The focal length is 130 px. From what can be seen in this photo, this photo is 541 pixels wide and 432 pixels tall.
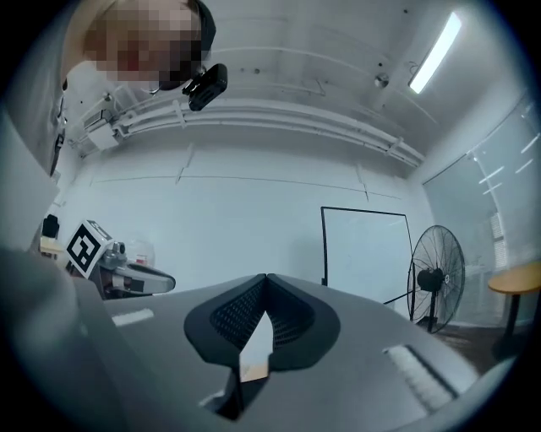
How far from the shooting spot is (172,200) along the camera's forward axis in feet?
4.135

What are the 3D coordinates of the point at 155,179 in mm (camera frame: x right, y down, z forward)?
(-1510, -456, 1336)

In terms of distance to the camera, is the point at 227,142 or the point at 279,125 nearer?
the point at 279,125

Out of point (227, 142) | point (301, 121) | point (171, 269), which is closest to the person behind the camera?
point (171, 269)

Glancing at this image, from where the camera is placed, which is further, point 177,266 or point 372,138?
point 372,138

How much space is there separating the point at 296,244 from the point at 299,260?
15.7 centimetres

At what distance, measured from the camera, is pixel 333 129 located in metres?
1.263

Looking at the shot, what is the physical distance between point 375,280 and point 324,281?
51.1 centimetres

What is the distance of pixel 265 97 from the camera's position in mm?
1486

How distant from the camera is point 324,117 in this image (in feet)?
3.739

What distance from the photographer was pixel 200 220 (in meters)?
1.213

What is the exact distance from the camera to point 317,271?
3.687ft

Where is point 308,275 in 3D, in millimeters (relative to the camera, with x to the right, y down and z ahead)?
(369, 585, 1108)

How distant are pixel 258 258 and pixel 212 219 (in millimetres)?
596

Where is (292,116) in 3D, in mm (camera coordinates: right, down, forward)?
(246, -1082, 1202)

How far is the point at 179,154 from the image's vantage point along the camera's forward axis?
149.1cm

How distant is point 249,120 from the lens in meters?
1.262

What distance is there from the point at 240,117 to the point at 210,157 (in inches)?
24.73

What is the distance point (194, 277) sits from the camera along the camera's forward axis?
1.030m

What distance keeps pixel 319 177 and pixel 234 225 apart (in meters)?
1.168

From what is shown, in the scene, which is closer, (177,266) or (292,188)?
(177,266)

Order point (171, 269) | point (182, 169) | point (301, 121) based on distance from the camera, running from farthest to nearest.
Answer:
point (182, 169) → point (301, 121) → point (171, 269)

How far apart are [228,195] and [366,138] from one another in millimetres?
1868
